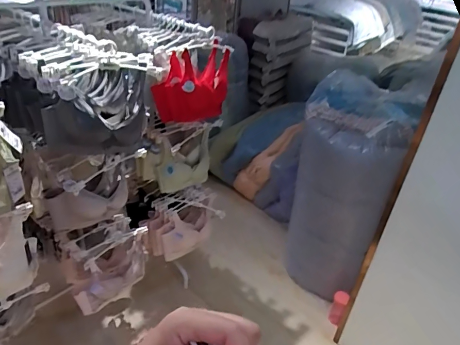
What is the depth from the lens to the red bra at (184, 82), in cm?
131.8
